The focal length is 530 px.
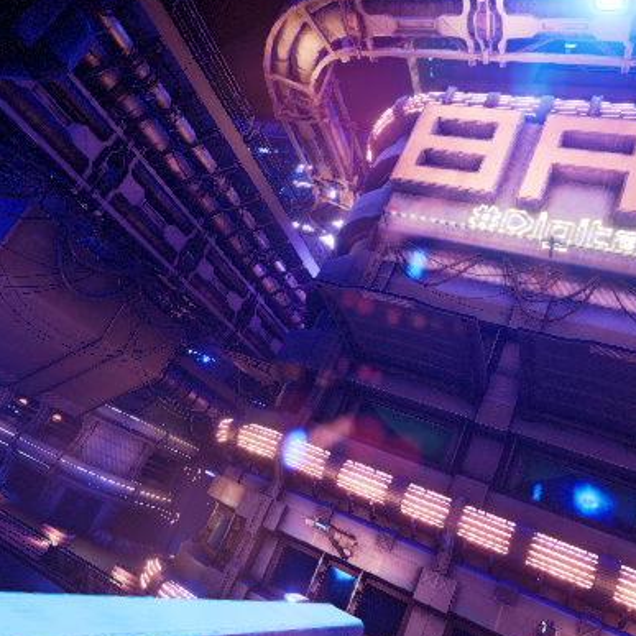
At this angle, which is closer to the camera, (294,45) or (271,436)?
(271,436)

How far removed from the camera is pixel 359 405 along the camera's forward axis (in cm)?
1596

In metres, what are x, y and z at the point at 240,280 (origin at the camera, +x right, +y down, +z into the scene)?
(-3.58, -1.75, 25.80)

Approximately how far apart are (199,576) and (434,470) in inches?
281

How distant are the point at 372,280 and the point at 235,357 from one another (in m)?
9.13

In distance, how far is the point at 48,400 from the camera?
1033 inches

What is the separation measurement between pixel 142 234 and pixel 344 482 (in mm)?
12799

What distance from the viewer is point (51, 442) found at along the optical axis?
41861mm

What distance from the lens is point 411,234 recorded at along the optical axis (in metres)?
16.6

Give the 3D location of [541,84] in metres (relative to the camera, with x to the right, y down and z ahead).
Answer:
(9.07, -9.36, 20.92)

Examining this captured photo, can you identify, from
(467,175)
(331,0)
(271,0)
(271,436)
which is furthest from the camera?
(271,0)

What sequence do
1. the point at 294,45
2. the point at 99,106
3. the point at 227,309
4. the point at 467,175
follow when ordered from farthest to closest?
1. the point at 227,309
2. the point at 294,45
3. the point at 99,106
4. the point at 467,175

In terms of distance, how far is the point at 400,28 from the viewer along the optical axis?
745 inches

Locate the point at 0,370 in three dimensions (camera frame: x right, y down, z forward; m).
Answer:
(-13.38, 2.32, 23.68)

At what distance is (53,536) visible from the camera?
110 ft

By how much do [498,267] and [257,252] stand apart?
11.8 metres

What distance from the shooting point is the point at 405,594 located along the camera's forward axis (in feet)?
42.3

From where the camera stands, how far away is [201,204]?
2285cm

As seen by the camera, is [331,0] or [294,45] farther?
[294,45]

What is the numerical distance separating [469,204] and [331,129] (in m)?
12.3

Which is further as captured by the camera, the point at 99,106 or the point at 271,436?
the point at 99,106

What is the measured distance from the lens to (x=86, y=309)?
23.1 metres

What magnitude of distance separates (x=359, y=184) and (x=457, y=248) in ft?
48.6
